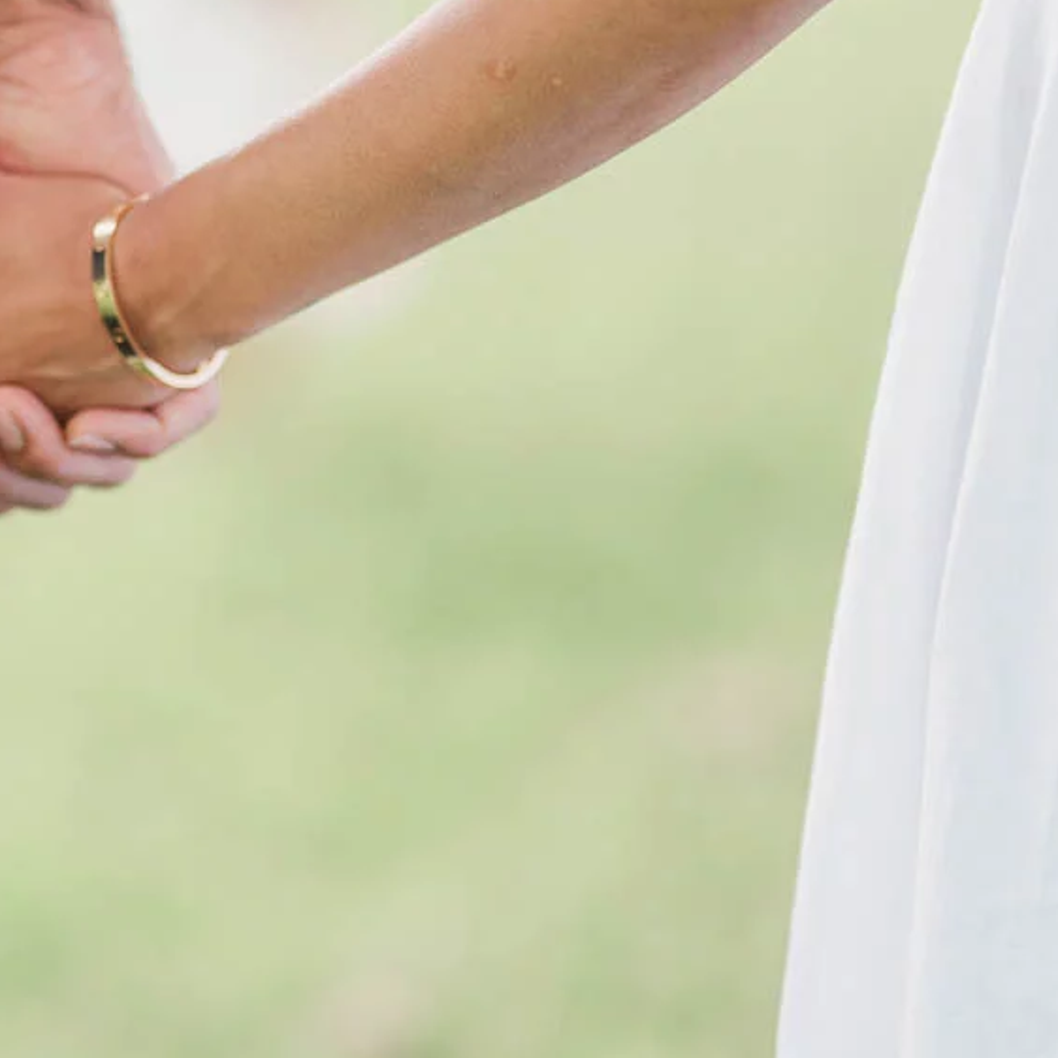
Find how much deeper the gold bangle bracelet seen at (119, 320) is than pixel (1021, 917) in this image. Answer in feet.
Behind pixel (1021, 917), at a greater camera distance, sits the gold bangle bracelet seen at (119, 320), by 1.0 ft.
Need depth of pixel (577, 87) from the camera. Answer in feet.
The image puts pixel (577, 87) at a depth of 5.2 ft.
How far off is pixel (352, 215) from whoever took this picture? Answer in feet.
The scene depth at pixel (352, 215) is 5.5 ft.
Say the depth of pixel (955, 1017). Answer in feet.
The distance between the lens and pixel (955, 1017) is 5.0 ft.
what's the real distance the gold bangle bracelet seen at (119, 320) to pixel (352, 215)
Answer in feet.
A straight line from the gold bangle bracelet seen at (119, 320) to pixel (352, 215) would be 0.5 ft long.
